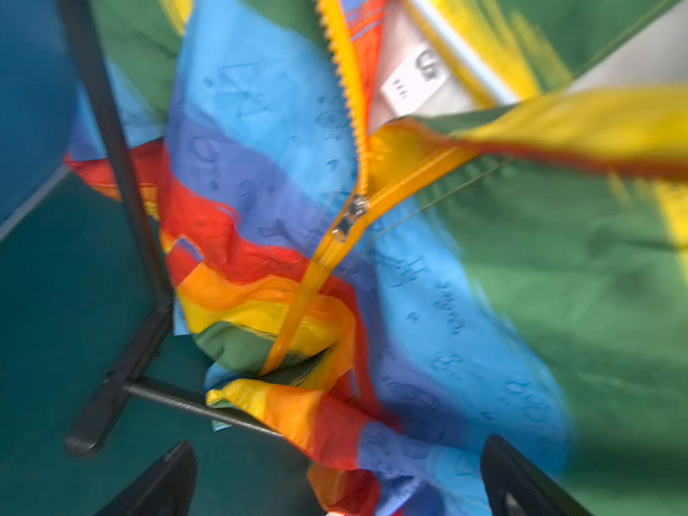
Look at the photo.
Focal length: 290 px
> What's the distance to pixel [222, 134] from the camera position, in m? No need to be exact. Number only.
0.17
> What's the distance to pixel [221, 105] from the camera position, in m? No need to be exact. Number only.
0.16
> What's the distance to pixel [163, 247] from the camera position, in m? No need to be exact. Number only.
0.26
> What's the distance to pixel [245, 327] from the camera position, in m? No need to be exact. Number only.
0.31
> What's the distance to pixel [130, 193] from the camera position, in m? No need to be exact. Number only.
0.21
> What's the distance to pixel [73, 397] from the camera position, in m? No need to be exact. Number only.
0.27
